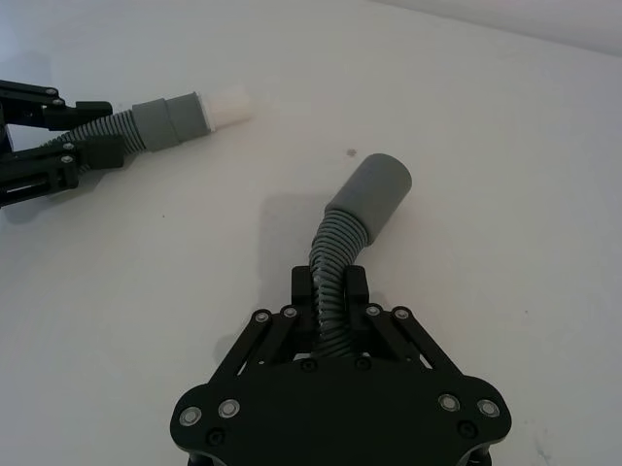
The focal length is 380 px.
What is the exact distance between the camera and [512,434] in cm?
13.6

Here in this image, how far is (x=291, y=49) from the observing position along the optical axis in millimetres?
251

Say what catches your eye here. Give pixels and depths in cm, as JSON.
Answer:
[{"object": "pipe", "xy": [335, 242], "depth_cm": 16.6}, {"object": "socket", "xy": [379, 185], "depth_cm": 16.4}]

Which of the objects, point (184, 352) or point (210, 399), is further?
point (184, 352)

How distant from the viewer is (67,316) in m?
0.16

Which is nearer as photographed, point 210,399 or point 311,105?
point 210,399

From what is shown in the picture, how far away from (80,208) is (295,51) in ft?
0.53

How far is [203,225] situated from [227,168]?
0.117 ft

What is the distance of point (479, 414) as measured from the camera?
10.0 centimetres

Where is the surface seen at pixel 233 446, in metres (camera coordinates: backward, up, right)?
(-0.092, -0.052, -0.019)

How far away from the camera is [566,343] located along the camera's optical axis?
0.493 feet

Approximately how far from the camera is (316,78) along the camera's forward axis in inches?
9.19

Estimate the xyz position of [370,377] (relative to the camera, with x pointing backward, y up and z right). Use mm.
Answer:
(-110, -42, 17)

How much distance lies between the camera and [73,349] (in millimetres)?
157

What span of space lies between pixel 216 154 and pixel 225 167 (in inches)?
0.42

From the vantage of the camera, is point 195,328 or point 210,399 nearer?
point 210,399

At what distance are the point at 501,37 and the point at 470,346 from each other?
206 millimetres

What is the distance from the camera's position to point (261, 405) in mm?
102
